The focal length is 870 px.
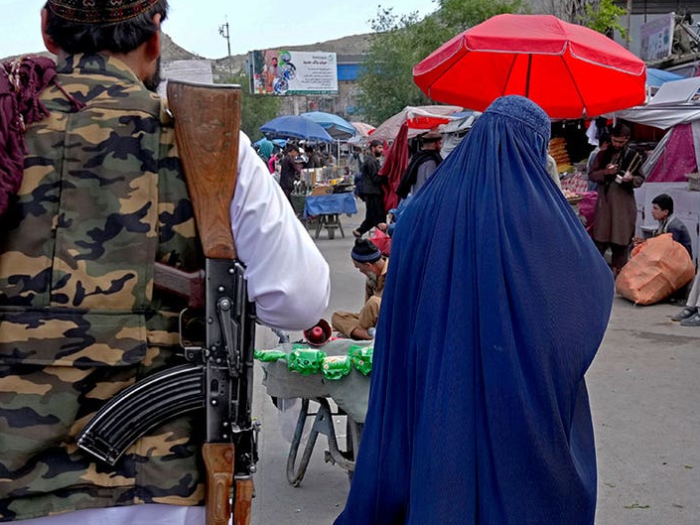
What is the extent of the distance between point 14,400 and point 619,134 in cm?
994

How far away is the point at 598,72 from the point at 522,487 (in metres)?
6.24

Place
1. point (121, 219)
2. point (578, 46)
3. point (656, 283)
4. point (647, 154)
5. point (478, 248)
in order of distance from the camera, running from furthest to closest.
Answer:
point (647, 154), point (656, 283), point (578, 46), point (478, 248), point (121, 219)

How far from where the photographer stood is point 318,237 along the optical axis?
1738 centimetres

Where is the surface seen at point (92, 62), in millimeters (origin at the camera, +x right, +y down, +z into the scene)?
(-513, -400, 1711)

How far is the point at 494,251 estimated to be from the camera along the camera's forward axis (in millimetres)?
2348

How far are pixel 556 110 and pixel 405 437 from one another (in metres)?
6.61

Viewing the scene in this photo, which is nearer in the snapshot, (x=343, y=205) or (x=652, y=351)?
(x=652, y=351)

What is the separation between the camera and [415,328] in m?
2.46

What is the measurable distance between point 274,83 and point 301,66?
6.28ft

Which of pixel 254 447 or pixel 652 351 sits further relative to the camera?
pixel 652 351

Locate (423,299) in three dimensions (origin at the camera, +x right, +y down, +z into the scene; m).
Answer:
(0.20, 0.10, 2.43)

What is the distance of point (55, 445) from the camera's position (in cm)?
156

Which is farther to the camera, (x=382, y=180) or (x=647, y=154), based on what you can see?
(x=647, y=154)

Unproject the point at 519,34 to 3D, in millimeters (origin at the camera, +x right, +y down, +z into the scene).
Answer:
(1453, -1961, 7570)

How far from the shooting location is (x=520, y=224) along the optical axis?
7.84 ft

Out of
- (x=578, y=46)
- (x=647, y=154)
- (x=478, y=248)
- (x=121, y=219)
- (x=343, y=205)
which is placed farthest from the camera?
(x=343, y=205)

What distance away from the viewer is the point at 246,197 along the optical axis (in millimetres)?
1677

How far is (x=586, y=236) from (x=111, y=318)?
1446mm

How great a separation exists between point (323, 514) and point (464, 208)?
7.39 feet

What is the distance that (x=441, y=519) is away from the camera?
227 cm

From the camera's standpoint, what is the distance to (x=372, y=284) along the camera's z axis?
16.5 ft

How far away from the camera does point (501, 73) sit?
27.7ft
